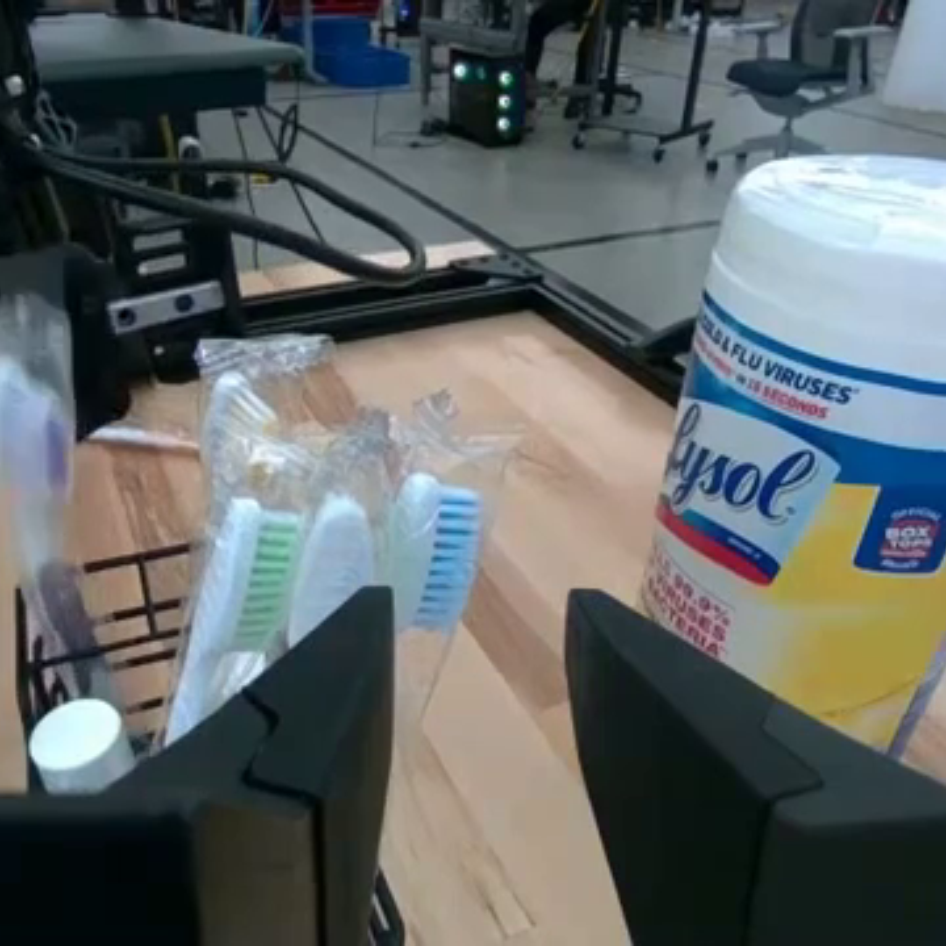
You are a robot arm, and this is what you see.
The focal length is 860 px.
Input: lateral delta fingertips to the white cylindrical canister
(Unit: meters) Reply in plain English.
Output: Just about 0.120 m to the right.
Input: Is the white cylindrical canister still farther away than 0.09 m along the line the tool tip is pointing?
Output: Yes.
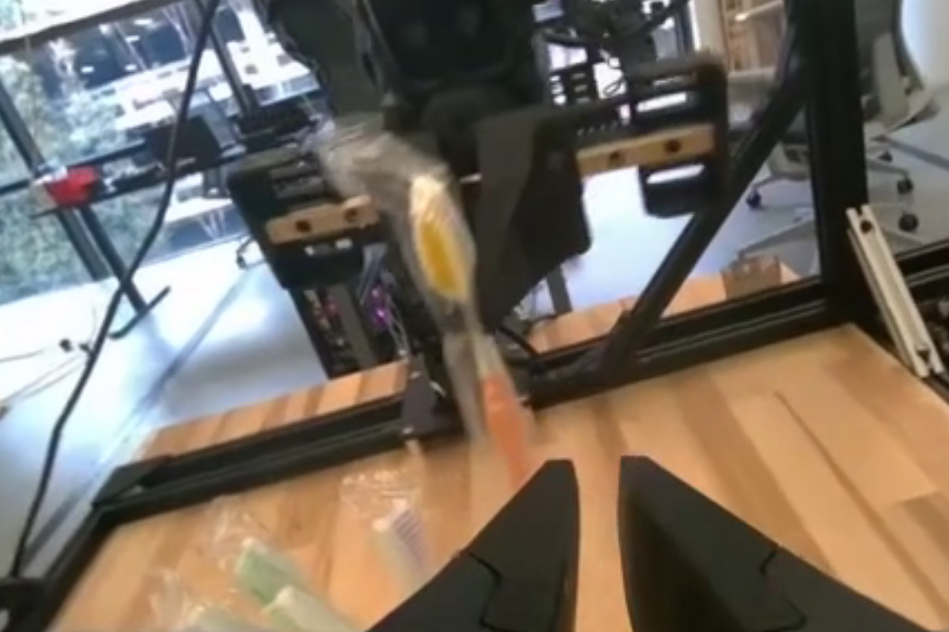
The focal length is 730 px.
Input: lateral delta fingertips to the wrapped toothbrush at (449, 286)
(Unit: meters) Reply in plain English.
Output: Just about 0.033 m to the left.
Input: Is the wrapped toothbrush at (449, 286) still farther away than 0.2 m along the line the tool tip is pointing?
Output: No.
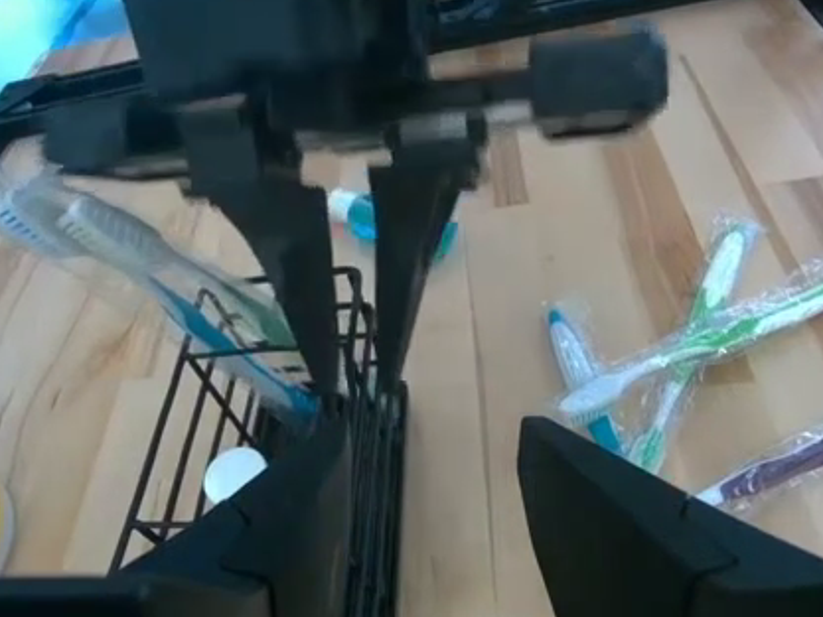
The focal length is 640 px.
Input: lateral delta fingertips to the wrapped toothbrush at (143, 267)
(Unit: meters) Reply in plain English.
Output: Just about 0.090 m to the left.
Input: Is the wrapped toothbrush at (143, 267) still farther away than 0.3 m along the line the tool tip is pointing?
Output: No.
